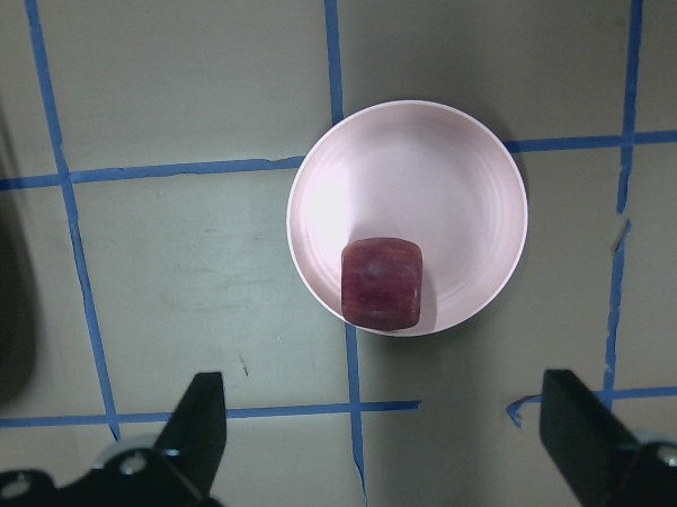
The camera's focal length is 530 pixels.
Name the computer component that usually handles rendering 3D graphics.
The graphics card (GPU)
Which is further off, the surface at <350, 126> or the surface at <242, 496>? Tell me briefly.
The surface at <242, 496> is more distant.
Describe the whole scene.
A pale pinkish round dish sits on a grayish surface marked with a grid of blue tape lines, and a dark red, blocky object rests inside it. Two dark gripper fingers reach in from the bottom corners of the view. Part of a dark, blurry shape is visible at the left edge.
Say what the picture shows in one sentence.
A robot gripper is held above a pale round dish containing a dark red object, on a surface marked with blue tape.
